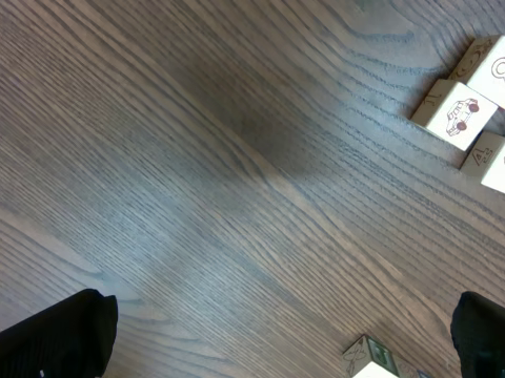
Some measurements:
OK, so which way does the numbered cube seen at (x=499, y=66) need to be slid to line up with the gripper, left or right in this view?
Left.
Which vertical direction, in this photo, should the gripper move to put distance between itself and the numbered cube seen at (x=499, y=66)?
Down.
